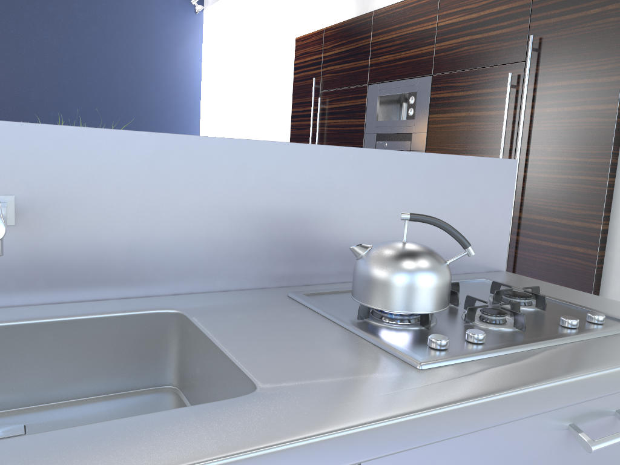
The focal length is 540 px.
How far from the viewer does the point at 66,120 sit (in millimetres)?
6880

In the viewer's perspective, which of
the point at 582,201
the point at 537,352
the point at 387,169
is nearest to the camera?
the point at 537,352

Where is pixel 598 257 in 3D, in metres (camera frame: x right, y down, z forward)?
(1.50, 0.13, 2.80)

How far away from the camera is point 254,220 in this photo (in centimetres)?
140

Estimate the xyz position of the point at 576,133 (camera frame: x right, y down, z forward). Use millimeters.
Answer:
(1434, -532, 2886)

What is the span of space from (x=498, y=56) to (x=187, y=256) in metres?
2.74

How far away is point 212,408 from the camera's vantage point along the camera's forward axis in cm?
75

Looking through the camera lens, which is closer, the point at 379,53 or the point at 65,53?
the point at 379,53

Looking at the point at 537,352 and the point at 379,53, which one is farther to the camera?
the point at 379,53

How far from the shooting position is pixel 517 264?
323cm

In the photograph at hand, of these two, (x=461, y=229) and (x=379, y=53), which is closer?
(x=461, y=229)

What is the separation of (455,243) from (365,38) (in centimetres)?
327

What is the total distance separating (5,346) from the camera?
106cm

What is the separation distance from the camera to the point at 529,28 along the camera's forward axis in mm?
3144

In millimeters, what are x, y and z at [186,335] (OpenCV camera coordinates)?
(-269, 224, 1174)

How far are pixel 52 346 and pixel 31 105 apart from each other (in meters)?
6.55

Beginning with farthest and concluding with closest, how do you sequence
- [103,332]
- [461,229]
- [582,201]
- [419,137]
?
1. [419,137]
2. [582,201]
3. [461,229]
4. [103,332]

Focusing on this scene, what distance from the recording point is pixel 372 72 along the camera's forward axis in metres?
4.49

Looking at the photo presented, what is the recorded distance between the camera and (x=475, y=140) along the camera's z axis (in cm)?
351

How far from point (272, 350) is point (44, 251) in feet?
1.86

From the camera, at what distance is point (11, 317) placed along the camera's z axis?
3.54 ft

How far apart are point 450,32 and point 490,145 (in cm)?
89

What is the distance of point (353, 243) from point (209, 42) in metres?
7.14
